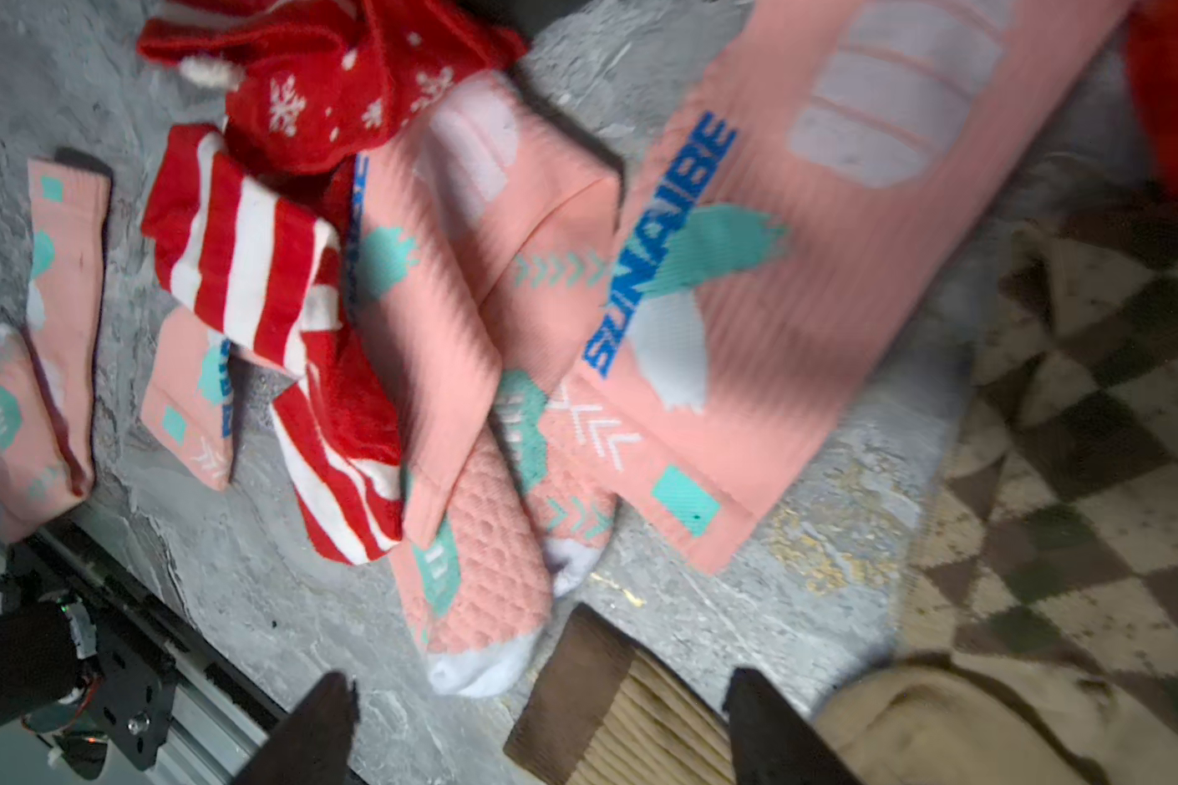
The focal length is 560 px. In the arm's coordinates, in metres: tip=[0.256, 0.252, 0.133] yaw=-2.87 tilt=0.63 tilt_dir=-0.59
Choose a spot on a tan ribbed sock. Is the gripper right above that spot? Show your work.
Tan ribbed sock: pixel (635, 753)
Going straight down, the gripper lands at: (687, 544)
Gap right in the picture ~ -0.021 m
Gap up in the picture ~ -0.079 m
Picture right, in the arm's axes = (cos(yaw), sin(yaw)) = (cos(-2.87), sin(-2.87)) = (-0.963, -0.268)
Picture up, in the arm's axes = (-sin(yaw), cos(yaw)) = (0.268, -0.963)
Move = gap right * picture right + gap up * picture up = -0.021 * (-0.963, -0.268) + (-0.079) * (0.268, -0.963) = (-0.001, 0.082) m
Target = tip + move = (0.256, 0.252) + (-0.001, 0.082) = (0.255, 0.334) m
Distance to move = sqrt((-0.001)**2 + 0.082**2) = 0.082 m
Lined up (within 0.02 m)? 0.082 >= 0.02, so no
